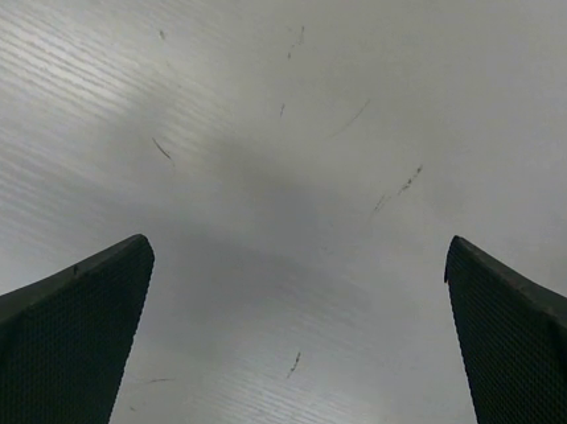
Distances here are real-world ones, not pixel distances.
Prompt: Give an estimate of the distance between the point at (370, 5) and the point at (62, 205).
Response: 0.197 m

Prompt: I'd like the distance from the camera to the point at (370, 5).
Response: 0.287 m

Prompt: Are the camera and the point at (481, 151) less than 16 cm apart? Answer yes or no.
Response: No

